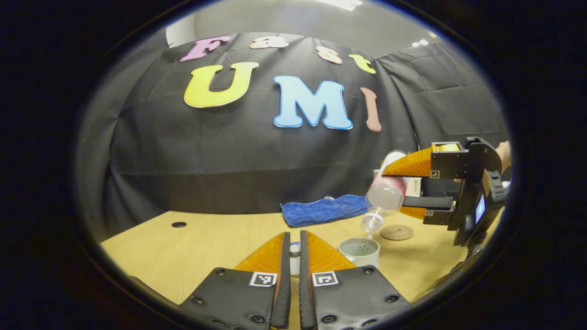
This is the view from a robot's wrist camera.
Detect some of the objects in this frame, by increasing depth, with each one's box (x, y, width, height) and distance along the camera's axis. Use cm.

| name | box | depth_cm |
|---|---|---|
| white mug | [338, 238, 42, 31] | 16.3 |
| round wooden coaster | [380, 225, 35, 16] | 28.1 |
| yellow letter U | [184, 62, 75, 46] | 46.1 |
| blue towel | [280, 195, 88, 32] | 49.7 |
| blue letter M | [274, 76, 79, 54] | 58.8 |
| brown letter I | [360, 87, 22, 45] | 70.9 |

